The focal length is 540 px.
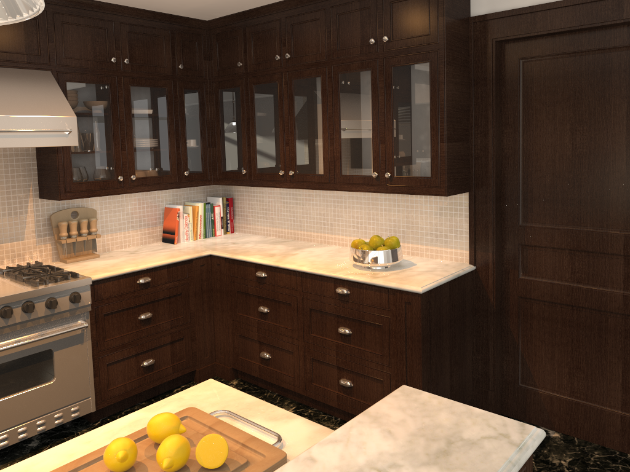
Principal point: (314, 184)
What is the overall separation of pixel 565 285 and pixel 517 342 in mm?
460

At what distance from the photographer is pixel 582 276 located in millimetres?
2894

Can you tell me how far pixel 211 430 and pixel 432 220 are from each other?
222 cm

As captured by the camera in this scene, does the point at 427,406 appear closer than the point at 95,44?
Yes

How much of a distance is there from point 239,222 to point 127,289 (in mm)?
1332

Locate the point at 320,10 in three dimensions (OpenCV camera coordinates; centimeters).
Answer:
(4, -109, 341)

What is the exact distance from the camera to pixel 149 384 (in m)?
3.51

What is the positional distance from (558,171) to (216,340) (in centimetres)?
252

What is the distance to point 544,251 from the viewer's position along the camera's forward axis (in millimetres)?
3012

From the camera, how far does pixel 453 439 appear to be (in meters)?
1.03

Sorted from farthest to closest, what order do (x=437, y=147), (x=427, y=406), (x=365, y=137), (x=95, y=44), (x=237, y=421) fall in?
(x=95, y=44) → (x=365, y=137) → (x=437, y=147) → (x=237, y=421) → (x=427, y=406)

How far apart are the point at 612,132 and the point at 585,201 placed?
38 cm

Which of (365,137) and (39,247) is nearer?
(365,137)

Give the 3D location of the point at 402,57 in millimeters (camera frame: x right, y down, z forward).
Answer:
(489, -716, 3053)

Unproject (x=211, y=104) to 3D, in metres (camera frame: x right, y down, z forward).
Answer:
(-0.79, -0.62, 4.19)

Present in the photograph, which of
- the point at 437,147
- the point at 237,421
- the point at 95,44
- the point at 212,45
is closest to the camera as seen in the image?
the point at 237,421

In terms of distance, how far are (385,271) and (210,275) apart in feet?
4.53

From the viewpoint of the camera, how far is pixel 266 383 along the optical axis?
3660 mm

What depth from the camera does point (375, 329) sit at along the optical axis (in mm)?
2962

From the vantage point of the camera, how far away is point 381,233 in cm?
361

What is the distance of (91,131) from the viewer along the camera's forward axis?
11.4 ft

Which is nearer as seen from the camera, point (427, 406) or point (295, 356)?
point (427, 406)

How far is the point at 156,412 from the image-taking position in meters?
1.54
